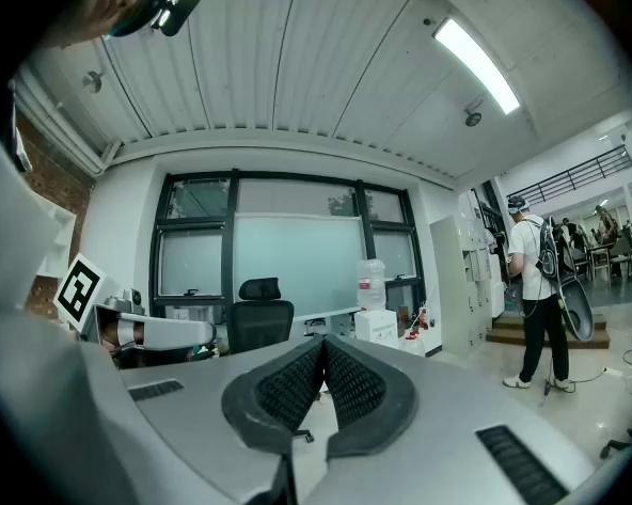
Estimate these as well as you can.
From the surface at x=362, y=273, how far is the surface at x=253, y=183?
Options: 2.8 m | 1.7 m

1.7 m

Looking at this photo, what's the depth of the surface at x=309, y=152?
Options: 5.1 m | 1.8 m | 3.0 m | 1.1 m

1.8 m

What's the spatial distance between the surface at x=309, y=152 and the surface at x=349, y=210?
Options: 3.2 m | 1.0 m | 1.8 m

1.0 m

Quick one: depth of the surface at x=349, y=210?
Options: 4.2 m | 15.4 m | 8.1 m | 2.2 m

2.2 m

What's the camera's distance to the surface at x=253, y=183?
Options: 0.5 m | 1.0 m | 0.2 m | 1.9 m

1.9 m

